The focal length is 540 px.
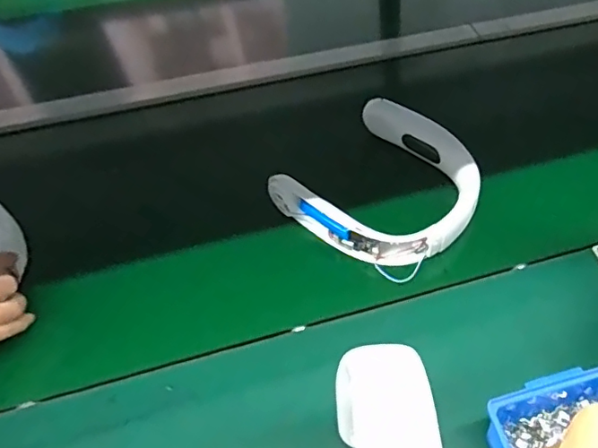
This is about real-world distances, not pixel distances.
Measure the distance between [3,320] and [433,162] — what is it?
47.4cm

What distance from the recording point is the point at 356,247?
584 millimetres

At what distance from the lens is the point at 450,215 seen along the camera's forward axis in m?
0.56

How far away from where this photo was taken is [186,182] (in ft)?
4.82

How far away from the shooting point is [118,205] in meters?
1.44

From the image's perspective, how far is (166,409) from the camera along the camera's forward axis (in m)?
0.51

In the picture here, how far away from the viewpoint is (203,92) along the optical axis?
0.83 m

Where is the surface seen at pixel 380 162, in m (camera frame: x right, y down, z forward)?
(0.115, -0.084, 0.734)

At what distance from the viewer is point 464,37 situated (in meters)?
0.85

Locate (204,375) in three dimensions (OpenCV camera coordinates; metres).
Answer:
(-0.082, 0.141, 0.524)

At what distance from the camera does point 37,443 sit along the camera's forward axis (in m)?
0.50

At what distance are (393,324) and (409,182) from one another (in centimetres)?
25.0

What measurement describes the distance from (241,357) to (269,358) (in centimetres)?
2.6

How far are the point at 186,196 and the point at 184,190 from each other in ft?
0.06

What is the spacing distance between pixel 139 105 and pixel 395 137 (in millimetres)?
393

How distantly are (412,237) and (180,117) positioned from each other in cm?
90.5

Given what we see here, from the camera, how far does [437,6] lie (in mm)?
1311

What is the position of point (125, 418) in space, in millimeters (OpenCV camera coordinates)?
(-146, 171, 509)
